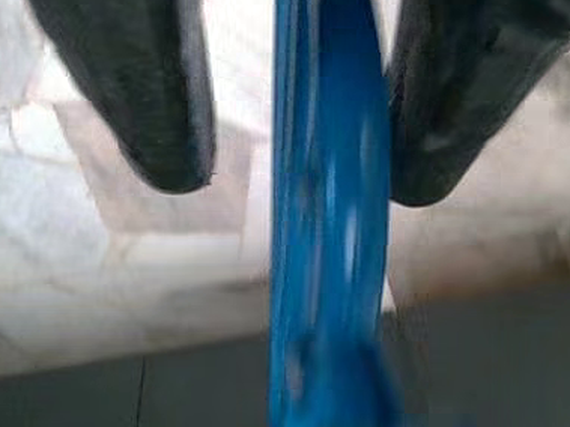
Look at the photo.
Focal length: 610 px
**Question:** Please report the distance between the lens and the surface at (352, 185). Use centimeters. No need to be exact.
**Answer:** about 7 cm

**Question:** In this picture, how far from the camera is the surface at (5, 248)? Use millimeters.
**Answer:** about 1010 mm

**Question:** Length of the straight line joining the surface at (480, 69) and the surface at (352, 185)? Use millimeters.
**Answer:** about 19 mm

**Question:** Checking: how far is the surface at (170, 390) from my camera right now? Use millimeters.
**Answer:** about 853 mm

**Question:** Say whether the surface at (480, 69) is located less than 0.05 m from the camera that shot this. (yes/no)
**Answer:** no

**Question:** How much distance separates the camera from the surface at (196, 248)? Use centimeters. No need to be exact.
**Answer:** about 102 cm

